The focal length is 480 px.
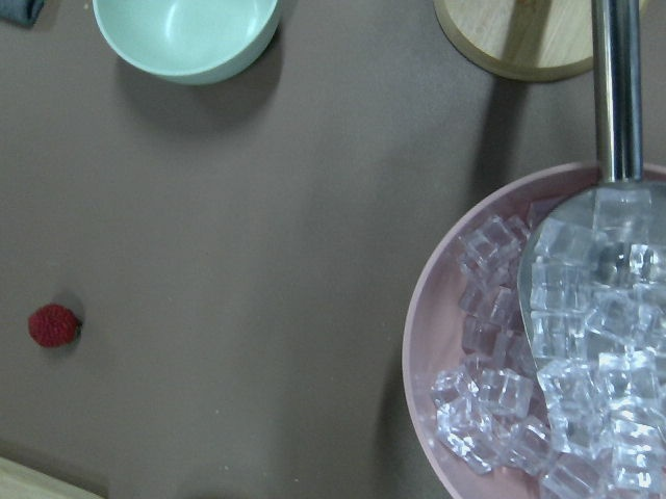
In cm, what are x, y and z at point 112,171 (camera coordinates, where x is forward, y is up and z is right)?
(37.7, 6.0, -17.4)

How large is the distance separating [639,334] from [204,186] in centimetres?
29.4

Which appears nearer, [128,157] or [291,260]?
[291,260]

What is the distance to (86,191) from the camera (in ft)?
1.242

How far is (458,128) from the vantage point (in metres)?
0.346

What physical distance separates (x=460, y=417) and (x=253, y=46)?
0.271 meters

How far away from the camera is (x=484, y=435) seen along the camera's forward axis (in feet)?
0.868

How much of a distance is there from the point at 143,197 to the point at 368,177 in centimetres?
17.5

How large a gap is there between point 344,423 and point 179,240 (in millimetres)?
181

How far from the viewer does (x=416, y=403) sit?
0.797 feet

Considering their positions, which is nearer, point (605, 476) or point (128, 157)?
point (605, 476)

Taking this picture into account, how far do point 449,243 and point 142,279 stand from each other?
0.239 m

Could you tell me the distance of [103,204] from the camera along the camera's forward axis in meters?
0.376

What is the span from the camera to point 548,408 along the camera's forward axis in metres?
0.244

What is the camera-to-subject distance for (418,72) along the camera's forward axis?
13.91 inches

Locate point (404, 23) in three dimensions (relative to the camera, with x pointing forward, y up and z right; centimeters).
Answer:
(35.8, 16.8, 5.2)

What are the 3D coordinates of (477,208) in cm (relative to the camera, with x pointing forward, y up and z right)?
(24.3, 2.0, 7.2)

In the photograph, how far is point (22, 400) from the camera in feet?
1.210

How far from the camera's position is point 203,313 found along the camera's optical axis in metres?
0.357

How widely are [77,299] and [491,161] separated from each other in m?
0.327

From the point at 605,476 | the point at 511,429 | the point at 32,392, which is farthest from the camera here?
the point at 32,392

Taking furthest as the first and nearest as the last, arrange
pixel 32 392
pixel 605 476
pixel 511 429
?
pixel 32 392, pixel 511 429, pixel 605 476

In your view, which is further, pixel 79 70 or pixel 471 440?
pixel 79 70
